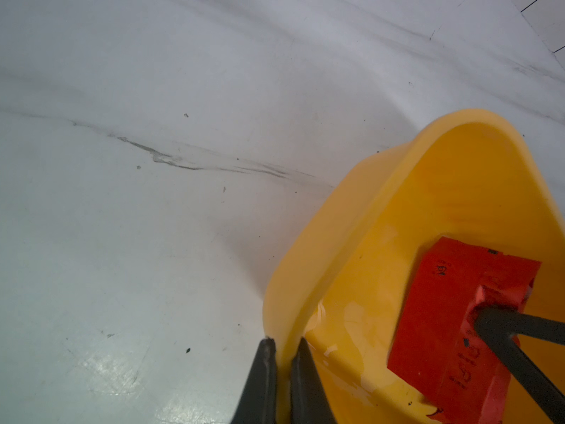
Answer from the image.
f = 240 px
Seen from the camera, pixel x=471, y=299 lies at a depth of 0.161 m.
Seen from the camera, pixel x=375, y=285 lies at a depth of 0.185 m.
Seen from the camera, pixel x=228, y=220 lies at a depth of 0.162 m.
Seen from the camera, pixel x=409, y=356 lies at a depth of 0.180 m.
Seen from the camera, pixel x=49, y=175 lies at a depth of 0.128 m.
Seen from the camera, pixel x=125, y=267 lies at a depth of 0.138 m.
